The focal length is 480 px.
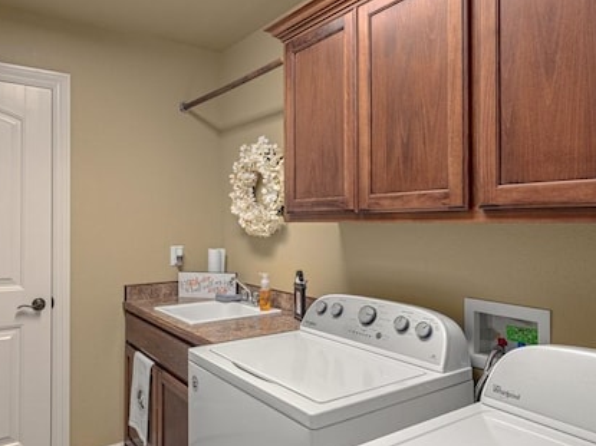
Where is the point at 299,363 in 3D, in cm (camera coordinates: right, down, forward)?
(0, 44, 148)

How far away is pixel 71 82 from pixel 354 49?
162cm

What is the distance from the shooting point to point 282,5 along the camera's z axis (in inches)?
94.4

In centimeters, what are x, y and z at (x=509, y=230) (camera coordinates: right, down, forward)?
(65, 3, 155)

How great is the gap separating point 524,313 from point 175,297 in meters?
1.87

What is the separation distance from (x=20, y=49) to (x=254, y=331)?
1813 mm

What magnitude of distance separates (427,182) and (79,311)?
6.40ft

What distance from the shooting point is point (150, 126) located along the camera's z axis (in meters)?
2.72

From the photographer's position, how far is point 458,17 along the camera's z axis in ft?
4.17

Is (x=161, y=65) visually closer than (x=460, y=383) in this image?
No

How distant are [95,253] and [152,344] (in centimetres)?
67

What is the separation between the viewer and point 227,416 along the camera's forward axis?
1384mm

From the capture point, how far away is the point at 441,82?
1313 millimetres

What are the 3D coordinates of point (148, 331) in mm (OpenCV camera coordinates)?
(-727, 530, 2243)

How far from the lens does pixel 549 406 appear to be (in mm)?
1109

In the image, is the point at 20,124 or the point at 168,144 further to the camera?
the point at 168,144

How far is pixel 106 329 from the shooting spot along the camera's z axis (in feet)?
8.29

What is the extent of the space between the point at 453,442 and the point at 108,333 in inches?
80.8

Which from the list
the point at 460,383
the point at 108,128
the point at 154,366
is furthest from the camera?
the point at 108,128

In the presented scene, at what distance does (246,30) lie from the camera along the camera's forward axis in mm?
2689

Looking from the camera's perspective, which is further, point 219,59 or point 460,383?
point 219,59

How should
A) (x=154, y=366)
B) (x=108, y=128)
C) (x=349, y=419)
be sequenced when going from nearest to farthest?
(x=349, y=419) → (x=154, y=366) → (x=108, y=128)

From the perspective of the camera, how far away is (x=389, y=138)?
4.77 ft
